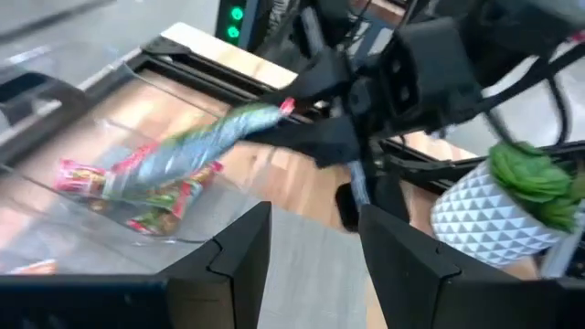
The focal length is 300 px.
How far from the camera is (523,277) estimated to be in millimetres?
473

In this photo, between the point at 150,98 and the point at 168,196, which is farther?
the point at 150,98

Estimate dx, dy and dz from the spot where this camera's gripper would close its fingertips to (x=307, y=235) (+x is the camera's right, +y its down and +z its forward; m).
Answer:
(0.007, 0.069, 0.277)

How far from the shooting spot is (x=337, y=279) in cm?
35.9

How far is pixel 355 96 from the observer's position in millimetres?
212

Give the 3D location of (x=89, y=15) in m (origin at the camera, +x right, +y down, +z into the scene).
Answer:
(-1.419, -1.049, 2.022)

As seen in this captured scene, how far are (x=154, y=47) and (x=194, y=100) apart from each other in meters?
0.124

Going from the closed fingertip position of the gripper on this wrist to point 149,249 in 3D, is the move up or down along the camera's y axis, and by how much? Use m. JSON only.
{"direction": "down", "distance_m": 0.066}

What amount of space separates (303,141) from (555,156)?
42.6 centimetres

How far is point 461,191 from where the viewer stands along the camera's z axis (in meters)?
0.433

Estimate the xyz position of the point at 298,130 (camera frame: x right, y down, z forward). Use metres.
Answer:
(0.003, -0.025, 0.200)

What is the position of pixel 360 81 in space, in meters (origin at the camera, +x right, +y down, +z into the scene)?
(0.046, -0.060, 0.207)

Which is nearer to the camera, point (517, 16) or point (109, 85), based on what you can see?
point (517, 16)

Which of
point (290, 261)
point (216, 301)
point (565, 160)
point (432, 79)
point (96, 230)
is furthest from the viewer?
point (565, 160)

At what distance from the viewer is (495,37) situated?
190 mm

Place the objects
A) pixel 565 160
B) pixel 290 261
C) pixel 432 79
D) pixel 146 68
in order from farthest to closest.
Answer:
pixel 146 68, pixel 565 160, pixel 290 261, pixel 432 79

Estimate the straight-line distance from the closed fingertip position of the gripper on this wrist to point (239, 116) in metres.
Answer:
0.111

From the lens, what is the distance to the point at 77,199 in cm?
31.5

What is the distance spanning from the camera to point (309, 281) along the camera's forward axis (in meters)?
0.345

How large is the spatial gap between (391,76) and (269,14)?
6.015ft

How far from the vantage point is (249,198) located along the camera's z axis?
0.393 metres

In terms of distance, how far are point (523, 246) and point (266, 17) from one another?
1789 mm

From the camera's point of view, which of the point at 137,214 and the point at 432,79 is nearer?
the point at 432,79

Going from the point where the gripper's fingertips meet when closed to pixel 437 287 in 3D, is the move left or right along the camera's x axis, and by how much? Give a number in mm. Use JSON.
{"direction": "right", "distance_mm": 20}

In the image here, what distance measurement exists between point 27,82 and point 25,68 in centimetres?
1.6

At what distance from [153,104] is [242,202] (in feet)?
0.693

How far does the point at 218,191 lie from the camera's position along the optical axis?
0.383m
